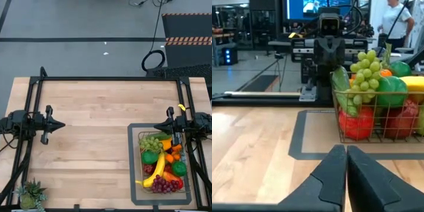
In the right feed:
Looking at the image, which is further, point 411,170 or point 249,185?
point 411,170

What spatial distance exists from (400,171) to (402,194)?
0.387 metres

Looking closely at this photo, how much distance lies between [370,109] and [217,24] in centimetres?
568.9

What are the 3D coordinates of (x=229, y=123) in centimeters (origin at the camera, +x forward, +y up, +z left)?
(62.1, -4.7, 22.8)

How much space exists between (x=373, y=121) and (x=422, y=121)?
108 millimetres

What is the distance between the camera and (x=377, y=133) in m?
0.557

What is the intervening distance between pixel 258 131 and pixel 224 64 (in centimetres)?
571.3

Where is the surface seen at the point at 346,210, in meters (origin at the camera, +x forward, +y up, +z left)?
(0.323, -0.145, -0.039)

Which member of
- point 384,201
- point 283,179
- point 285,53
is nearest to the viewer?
point 384,201

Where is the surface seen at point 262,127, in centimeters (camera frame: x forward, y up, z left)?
(60.1, -5.5, 13.9)

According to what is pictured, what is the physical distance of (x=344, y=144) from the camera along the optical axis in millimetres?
511

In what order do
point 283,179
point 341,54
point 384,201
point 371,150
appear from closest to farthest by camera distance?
1. point 384,201
2. point 283,179
3. point 371,150
4. point 341,54

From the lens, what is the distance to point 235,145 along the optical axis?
0.509m

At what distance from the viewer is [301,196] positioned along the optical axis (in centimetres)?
6.2

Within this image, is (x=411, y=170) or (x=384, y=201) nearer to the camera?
(x=384, y=201)

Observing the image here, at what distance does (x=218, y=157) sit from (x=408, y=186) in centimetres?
45.8

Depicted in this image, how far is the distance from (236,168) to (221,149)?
0.285ft

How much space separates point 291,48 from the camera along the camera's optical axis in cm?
57.7

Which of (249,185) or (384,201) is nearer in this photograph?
(384,201)

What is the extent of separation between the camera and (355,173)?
83 millimetres

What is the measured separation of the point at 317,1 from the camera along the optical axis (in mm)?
1523

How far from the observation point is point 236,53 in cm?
583.4

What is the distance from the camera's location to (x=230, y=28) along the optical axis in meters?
5.461
